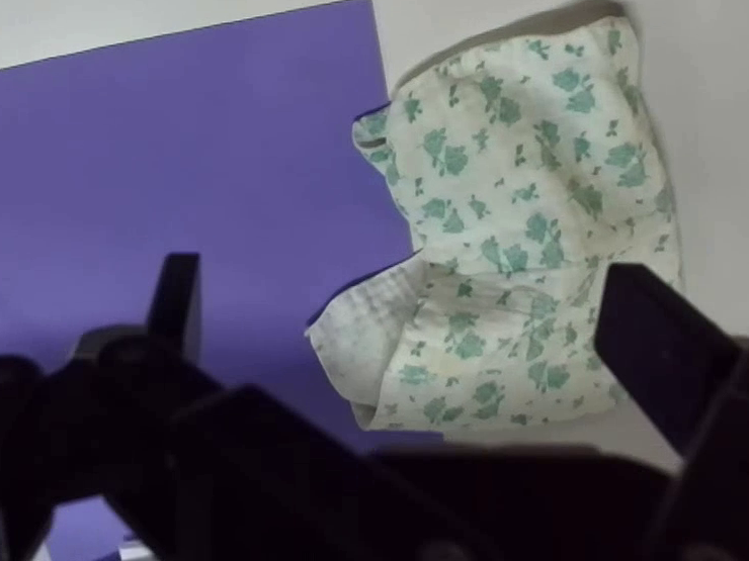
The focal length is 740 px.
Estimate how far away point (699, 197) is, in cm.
40.0
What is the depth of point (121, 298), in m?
0.422
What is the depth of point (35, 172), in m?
0.398
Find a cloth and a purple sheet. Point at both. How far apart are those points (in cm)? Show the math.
Cloth: pixel (510, 145), depth ~ 35.9 cm
Purple sheet: pixel (105, 158), depth ~ 39.6 cm
Gap in the image plane ~ 20.3 cm
Depth gap = 39.6 - 35.9 = 3.7 cm
Total distance = sqrt(gap in the image plane**2 + depth gap**2) = sqrt(20.3**2 + 3.7**2) = 20.6 cm
